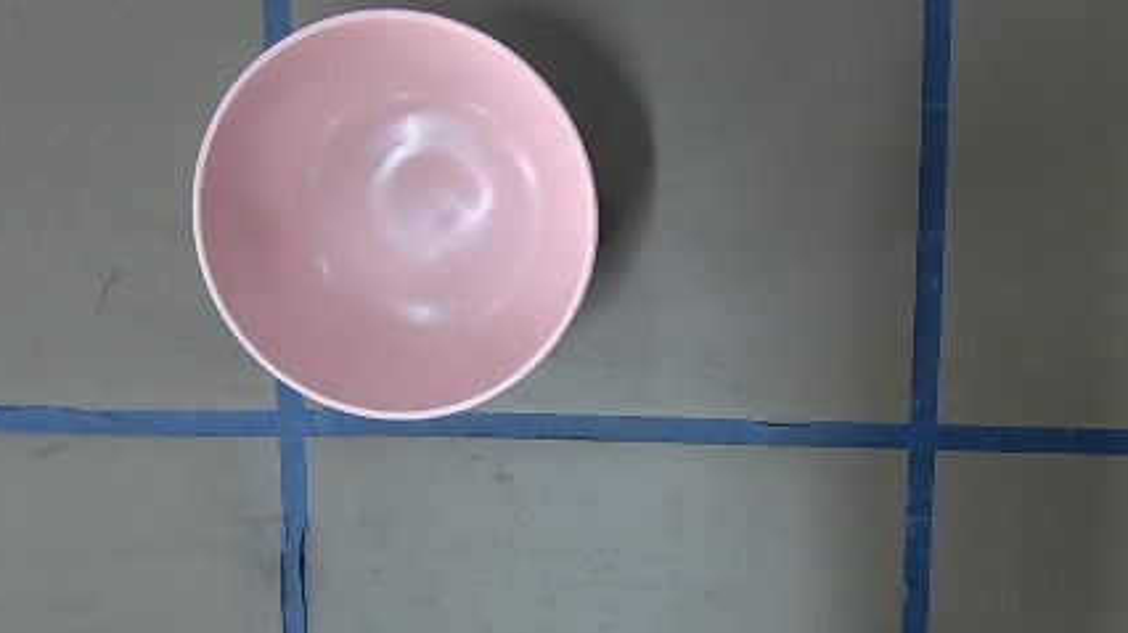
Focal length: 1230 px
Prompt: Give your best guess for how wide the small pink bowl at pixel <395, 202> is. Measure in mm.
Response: Around 135 mm, I'd say.

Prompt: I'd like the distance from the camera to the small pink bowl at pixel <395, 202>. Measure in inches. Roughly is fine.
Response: Somewhere near 18 in.

